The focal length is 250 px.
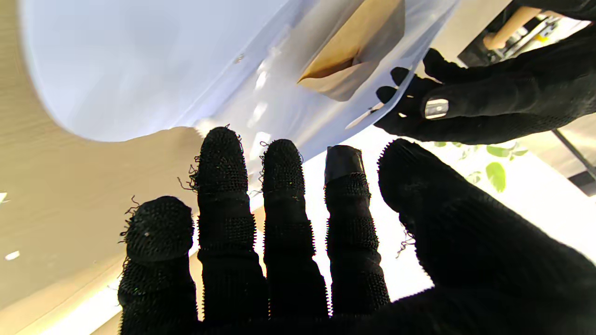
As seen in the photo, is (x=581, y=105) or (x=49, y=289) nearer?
(x=581, y=105)

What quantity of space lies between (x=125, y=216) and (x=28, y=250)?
0.103m

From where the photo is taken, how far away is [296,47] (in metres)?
0.263

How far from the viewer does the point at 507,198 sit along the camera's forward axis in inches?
29.67

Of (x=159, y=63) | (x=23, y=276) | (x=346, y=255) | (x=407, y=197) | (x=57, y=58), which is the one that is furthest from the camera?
(x=23, y=276)

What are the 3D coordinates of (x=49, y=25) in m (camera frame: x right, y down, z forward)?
(-0.133, -0.077, 0.136)

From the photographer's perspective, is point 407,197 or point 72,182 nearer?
point 407,197

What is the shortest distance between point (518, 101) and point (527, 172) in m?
0.907

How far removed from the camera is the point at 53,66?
0.503 ft

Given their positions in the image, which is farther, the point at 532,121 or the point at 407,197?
the point at 532,121

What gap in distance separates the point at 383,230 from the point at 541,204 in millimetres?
561

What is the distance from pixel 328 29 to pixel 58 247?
1.399 ft

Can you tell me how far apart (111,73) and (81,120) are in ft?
0.163

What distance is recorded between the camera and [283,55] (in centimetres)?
26.4

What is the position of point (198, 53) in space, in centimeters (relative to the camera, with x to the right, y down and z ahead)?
(-7.7, -9.3, 20.5)

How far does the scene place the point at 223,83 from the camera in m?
0.250

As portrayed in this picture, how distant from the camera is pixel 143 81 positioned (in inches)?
7.79

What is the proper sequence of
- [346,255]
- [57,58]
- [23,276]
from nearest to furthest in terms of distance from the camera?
[346,255], [57,58], [23,276]

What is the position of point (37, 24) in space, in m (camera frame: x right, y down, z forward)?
(-0.137, -0.076, 0.132)

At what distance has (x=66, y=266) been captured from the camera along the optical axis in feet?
1.253

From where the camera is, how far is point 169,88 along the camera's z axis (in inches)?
8.61

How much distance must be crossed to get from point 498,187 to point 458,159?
14.0cm

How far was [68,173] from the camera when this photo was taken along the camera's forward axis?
23.4 cm
